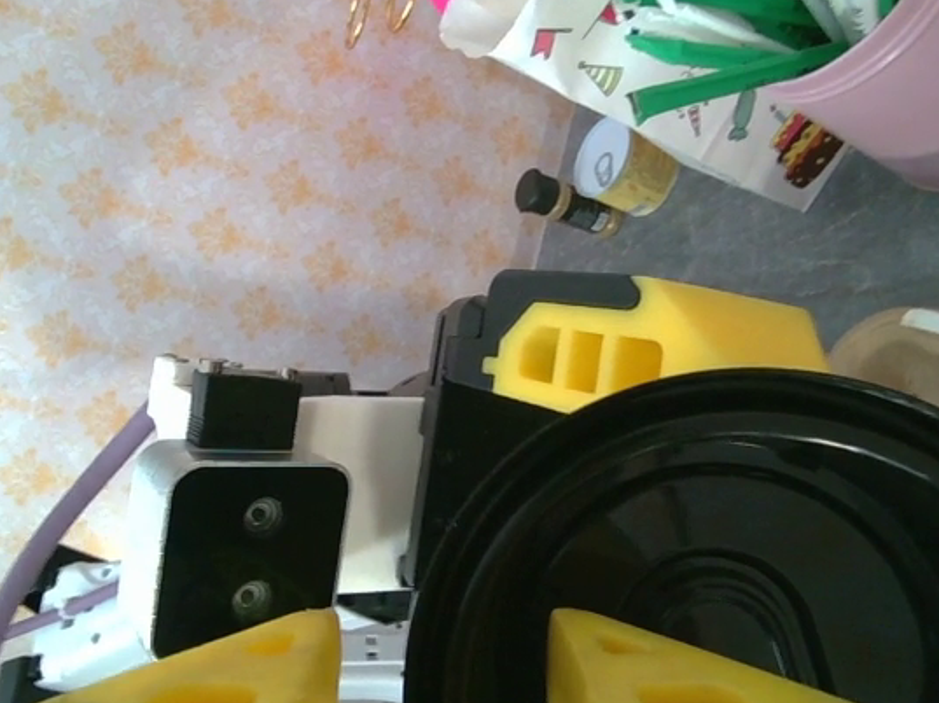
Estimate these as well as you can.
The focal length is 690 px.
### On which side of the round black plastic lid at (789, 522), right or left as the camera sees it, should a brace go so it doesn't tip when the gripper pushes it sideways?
Right

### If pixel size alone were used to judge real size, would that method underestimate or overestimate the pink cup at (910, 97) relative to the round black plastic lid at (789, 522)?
Underestimate

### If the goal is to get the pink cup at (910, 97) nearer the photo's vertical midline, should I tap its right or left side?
Right

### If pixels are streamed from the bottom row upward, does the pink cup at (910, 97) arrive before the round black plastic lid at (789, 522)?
No

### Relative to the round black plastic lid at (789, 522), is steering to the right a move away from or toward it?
Toward

